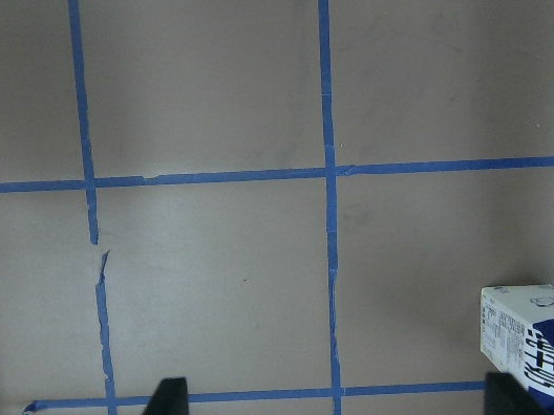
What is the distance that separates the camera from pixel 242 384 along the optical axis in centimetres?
52.8

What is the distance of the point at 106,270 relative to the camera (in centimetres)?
51.6

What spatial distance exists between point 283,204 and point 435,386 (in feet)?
0.845

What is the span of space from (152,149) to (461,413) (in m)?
0.433

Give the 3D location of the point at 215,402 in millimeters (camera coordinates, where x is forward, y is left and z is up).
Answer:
(532, 66, -213)

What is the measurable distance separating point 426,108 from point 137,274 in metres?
0.340

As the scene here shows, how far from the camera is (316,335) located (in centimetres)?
51.8

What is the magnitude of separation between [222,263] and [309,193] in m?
0.116

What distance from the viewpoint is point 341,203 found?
1.631 feet

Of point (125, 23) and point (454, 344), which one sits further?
point (454, 344)

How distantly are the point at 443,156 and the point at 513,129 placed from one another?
0.245ft

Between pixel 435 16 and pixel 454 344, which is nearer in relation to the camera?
pixel 435 16

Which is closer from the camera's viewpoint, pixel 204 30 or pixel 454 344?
pixel 204 30

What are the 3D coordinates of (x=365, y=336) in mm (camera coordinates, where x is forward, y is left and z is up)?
(516, -94, -138)

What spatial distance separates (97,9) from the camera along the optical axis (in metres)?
0.479

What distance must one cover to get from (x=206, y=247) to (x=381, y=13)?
11.48 inches

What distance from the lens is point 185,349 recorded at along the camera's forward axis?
1.722 ft

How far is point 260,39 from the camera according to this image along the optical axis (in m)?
0.477

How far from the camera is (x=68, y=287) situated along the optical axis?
52.0 cm

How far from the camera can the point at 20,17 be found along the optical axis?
0.482 meters

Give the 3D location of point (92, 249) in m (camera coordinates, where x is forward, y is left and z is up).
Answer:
(0.513, 0.190, -0.044)
